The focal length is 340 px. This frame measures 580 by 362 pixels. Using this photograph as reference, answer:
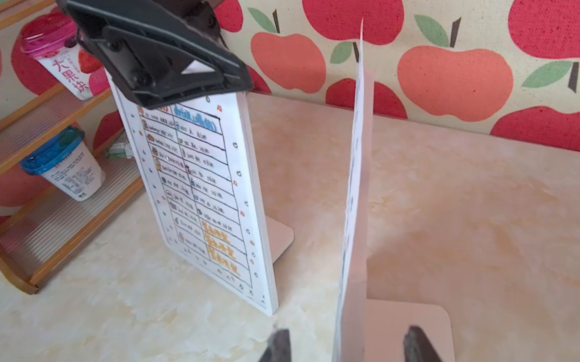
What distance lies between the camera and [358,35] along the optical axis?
1.840ft

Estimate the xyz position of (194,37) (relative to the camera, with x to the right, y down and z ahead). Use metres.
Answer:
(-0.043, -0.062, 0.160)

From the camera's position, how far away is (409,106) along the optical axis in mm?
600

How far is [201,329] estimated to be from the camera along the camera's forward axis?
478 mm

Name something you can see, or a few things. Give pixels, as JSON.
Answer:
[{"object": "white rounded base plate", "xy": [386, 360]}, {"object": "thick clear stand", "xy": [279, 239]}]

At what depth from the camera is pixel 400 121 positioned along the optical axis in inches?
23.42

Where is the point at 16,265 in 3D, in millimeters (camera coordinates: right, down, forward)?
(-432, 123, 634)

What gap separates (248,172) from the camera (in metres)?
0.334

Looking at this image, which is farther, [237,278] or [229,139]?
[237,278]

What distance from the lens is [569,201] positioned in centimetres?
40.4

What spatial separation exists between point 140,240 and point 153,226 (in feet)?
0.093

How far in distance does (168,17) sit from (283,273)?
1.253ft

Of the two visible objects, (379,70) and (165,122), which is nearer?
(165,122)

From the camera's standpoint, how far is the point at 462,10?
0.436 m

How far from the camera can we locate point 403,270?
429 mm

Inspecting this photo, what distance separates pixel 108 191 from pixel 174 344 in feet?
1.113

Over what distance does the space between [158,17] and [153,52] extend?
0.078 feet

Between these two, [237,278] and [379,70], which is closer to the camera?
[237,278]
